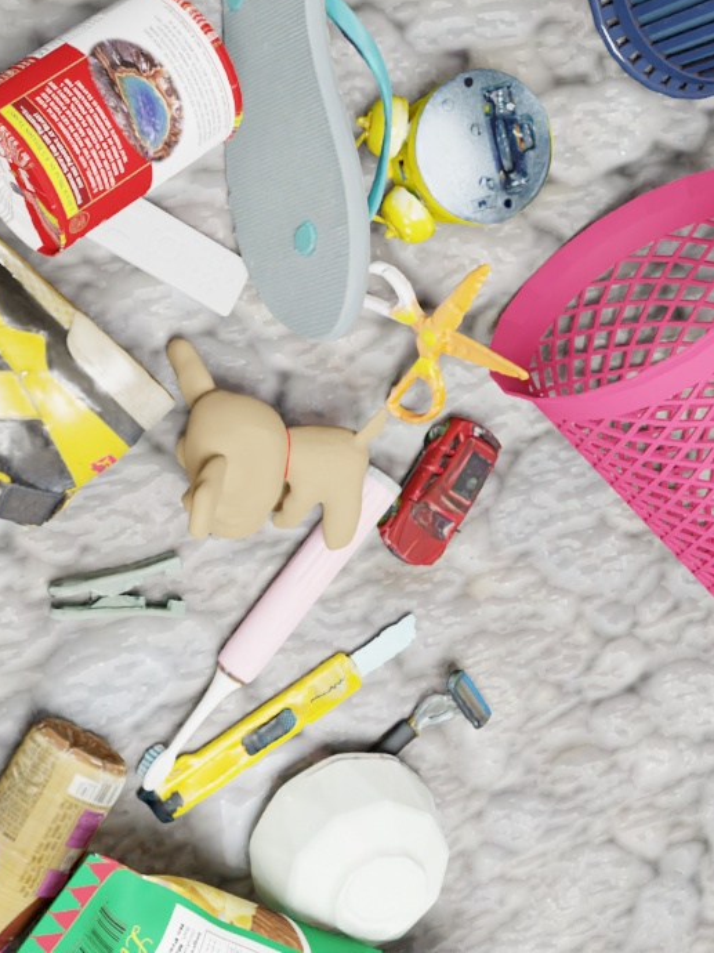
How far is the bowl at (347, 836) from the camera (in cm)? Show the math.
Opposite edges: (248, 848), (448, 848)
Actual span parallel to the image plane ≈ 11.4 cm
Span in the image = 448 − 248 = 200 px
Focal length ≈ 1270 px
Distance = focal length × actual span / span in the image = 1270 × 11.4 / 200 = 72.4 cm
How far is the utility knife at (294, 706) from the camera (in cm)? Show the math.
Opposite edges: (146, 804), (415, 625)
Actual span parallel to the image plane ≈ 18.7 cm
Span in the image = √((415 − 146)² + (804 − 625)²) = 323 px
Distance = focal length × actual span / span in the image = 1270 × 18.7 / 323 = 73.5 cm
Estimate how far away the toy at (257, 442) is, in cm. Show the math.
Opposite edges: (180, 435), (379, 434)
Actual span parallel to the image plane ≈ 10.6 cm
Span in the image = √((379 − 180)² + (435 − 434)²) = 199 px
Distance = focal length × actual span / span in the image = 1270 × 10.6 / 199 = 67.6 cm
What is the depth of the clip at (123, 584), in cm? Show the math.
Opposite edges: (50, 612), (182, 597)
Actual span parallel to the image plane ≈ 7.3 cm
Span in the image = √((182 − 50)² + (612 − 597)²) = 133 px
Distance = focal length × actual span / span in the image = 1270 × 7.3 / 133 = 69.7 cm
